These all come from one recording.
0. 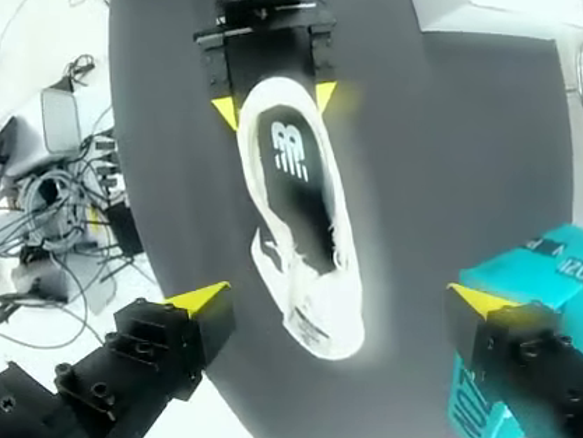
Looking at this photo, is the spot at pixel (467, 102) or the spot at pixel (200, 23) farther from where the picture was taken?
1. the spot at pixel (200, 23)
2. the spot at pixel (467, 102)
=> 2.
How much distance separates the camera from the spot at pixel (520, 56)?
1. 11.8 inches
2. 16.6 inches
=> 1.
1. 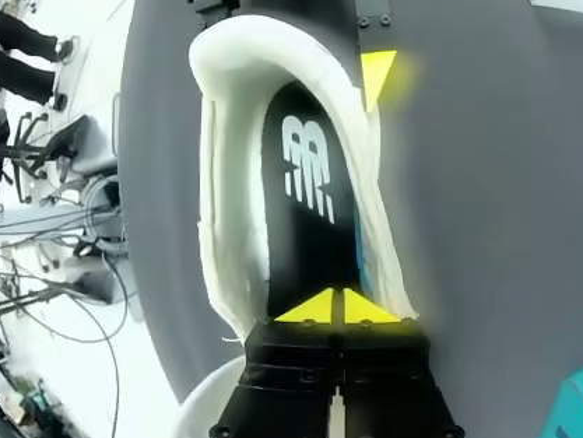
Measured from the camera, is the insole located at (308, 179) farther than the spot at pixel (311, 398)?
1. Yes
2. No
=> 1.
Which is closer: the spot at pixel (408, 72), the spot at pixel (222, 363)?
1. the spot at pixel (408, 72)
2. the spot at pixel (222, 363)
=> 1.
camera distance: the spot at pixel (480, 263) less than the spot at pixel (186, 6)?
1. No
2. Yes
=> 2.
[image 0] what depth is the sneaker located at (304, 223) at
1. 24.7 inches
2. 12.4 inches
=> 2.
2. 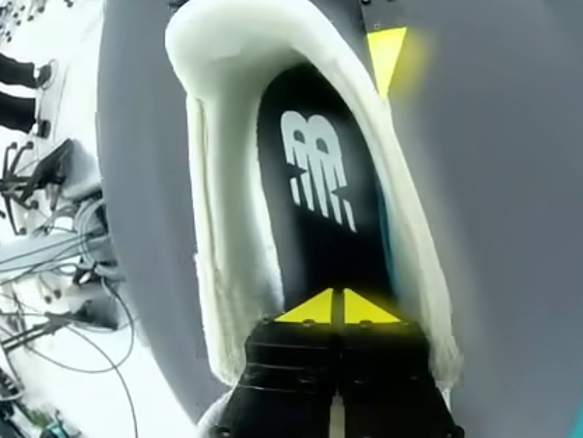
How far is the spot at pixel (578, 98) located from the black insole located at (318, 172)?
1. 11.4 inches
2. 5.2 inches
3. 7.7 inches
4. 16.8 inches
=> 3.
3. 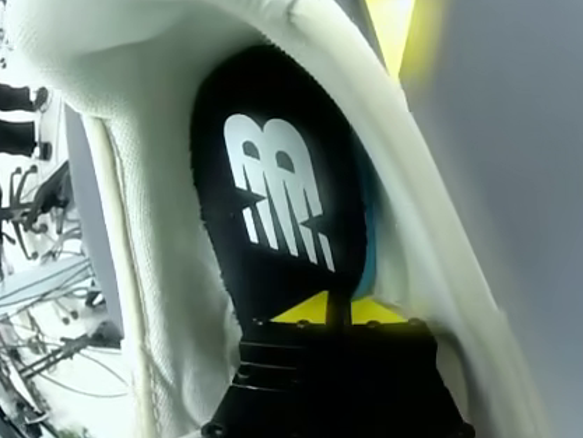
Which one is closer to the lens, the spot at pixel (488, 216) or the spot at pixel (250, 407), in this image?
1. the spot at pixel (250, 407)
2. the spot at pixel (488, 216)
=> 1.
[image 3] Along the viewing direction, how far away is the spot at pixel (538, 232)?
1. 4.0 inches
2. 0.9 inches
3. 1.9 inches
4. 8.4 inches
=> 1.
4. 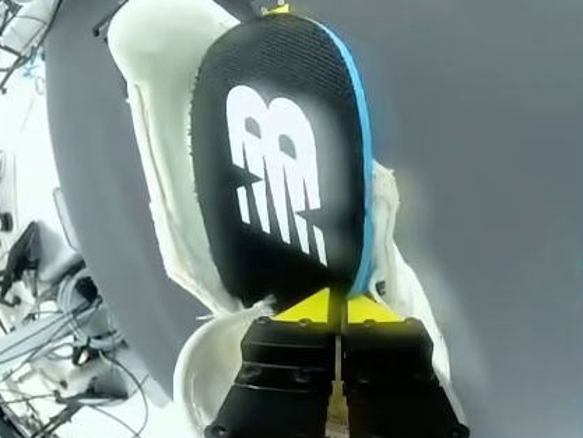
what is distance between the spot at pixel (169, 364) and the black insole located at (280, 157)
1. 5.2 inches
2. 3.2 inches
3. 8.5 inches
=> 3.
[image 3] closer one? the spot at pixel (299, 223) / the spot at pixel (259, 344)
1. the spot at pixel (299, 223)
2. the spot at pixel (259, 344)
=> 2.
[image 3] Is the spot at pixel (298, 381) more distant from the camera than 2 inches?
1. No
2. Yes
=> 2.
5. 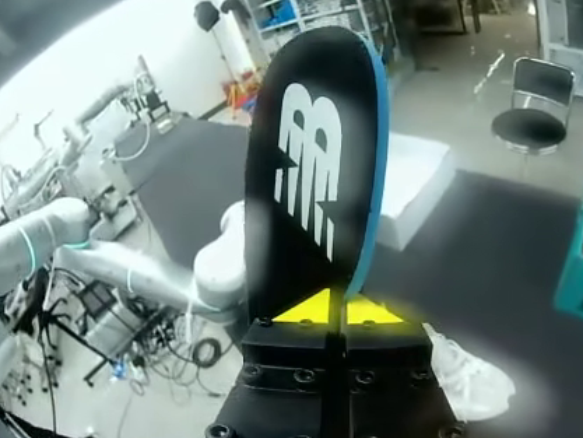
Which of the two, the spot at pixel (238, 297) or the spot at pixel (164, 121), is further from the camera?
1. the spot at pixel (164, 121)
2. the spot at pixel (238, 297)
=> 1.
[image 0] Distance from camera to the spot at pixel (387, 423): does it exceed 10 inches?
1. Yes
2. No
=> 1.
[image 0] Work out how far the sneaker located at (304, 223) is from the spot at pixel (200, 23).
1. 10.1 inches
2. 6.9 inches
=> 1.
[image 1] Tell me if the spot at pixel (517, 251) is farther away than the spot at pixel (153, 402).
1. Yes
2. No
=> 2.
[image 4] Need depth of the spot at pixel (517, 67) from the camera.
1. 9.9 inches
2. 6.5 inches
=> 2.
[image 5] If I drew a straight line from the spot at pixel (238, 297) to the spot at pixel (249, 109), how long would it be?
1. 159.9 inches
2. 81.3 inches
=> 1.
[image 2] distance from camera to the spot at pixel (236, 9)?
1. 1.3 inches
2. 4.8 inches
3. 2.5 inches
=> 3.
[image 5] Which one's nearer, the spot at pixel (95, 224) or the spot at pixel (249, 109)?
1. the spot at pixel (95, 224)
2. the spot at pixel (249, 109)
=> 1.
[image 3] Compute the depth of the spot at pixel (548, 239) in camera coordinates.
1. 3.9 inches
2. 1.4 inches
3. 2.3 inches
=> 1.
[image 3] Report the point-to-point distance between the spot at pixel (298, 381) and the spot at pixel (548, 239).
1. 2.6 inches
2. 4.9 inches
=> 2.
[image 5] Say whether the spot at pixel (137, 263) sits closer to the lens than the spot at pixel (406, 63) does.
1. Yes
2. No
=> 1.
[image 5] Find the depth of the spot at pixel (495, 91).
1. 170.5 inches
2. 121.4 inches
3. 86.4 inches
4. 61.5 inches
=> 3.
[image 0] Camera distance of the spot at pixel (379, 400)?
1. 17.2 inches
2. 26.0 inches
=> 1.
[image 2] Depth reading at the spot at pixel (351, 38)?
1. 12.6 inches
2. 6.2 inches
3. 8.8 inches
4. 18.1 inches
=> 2.
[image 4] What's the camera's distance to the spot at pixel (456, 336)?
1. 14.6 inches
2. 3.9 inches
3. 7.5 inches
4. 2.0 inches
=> 3.
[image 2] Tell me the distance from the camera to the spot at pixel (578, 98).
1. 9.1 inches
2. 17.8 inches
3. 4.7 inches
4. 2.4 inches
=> 3.
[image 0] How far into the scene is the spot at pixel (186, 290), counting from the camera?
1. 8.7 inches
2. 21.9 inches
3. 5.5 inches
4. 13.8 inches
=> 4.
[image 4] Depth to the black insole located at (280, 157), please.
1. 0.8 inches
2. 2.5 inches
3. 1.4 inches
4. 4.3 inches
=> 4.
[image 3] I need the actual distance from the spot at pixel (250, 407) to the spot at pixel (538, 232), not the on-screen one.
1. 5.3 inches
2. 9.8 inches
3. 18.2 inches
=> 1.
